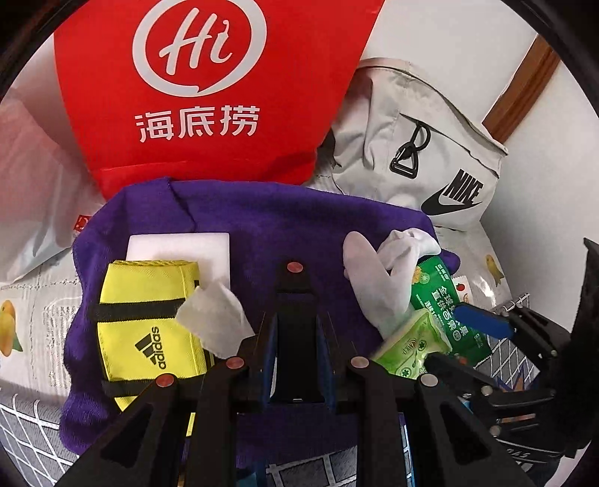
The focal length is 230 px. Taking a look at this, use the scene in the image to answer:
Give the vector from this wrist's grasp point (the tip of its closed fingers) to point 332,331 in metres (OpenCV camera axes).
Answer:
(0.017, -0.002, -0.030)

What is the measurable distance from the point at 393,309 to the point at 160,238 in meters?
0.187

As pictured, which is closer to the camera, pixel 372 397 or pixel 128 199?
pixel 372 397

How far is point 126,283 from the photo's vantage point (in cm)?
10.1

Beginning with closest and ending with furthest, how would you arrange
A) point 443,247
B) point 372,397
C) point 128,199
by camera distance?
point 372,397 → point 128,199 → point 443,247

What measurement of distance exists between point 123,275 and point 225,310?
0.064m

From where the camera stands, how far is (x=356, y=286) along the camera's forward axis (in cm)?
17.3

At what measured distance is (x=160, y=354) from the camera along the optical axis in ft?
0.355

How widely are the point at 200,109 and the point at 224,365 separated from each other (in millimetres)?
160

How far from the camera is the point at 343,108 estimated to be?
0.672 ft

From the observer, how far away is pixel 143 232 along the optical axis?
16.3cm

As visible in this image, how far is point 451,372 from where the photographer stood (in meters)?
0.106

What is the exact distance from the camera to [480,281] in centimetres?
28.3

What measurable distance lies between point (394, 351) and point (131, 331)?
0.182 metres

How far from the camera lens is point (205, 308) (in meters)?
0.120

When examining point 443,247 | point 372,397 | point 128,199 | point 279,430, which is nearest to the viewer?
point 372,397

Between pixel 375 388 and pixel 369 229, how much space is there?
19.1 cm

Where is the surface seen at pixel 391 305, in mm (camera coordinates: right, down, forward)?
(77, 37, 172)

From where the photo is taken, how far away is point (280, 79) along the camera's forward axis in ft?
0.399

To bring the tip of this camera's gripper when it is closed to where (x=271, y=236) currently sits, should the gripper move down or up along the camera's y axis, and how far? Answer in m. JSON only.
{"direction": "up", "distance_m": 0.057}

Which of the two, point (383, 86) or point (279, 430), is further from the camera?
point (383, 86)

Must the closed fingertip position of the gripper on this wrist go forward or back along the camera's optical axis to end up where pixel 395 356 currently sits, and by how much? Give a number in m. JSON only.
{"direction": "forward", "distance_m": 0.026}

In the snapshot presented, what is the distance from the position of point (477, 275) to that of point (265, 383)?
0.371 meters

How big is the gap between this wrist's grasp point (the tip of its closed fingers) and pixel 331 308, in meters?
0.069

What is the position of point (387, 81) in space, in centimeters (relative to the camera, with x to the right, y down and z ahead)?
(9.0, -17.7, 16.3)

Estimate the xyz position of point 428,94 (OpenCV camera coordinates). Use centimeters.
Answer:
(13.8, -17.2, 16.3)

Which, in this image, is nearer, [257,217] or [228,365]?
[228,365]
